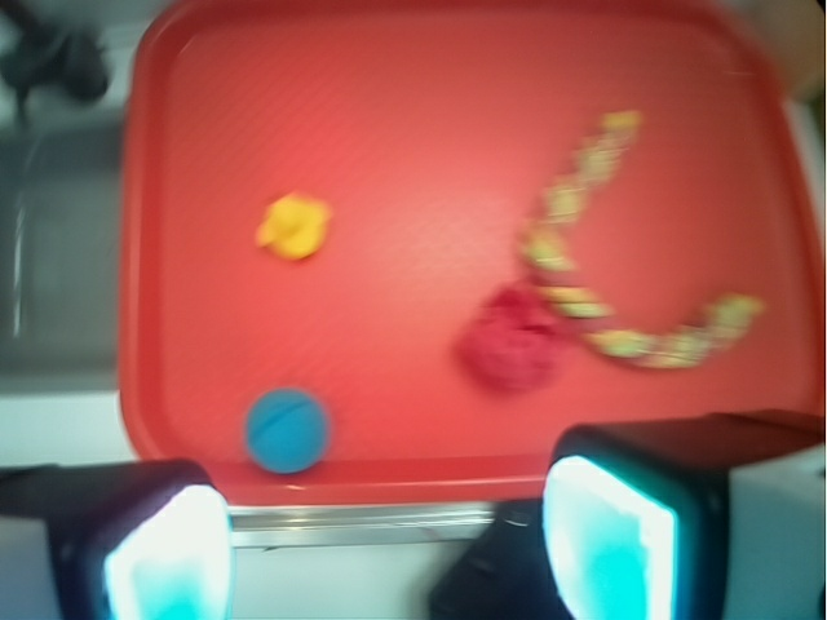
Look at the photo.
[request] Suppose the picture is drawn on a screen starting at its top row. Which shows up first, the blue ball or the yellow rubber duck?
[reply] the yellow rubber duck
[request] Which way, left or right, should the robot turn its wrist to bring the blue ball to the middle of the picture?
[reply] left
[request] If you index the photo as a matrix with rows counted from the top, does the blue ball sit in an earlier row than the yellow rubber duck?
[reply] no
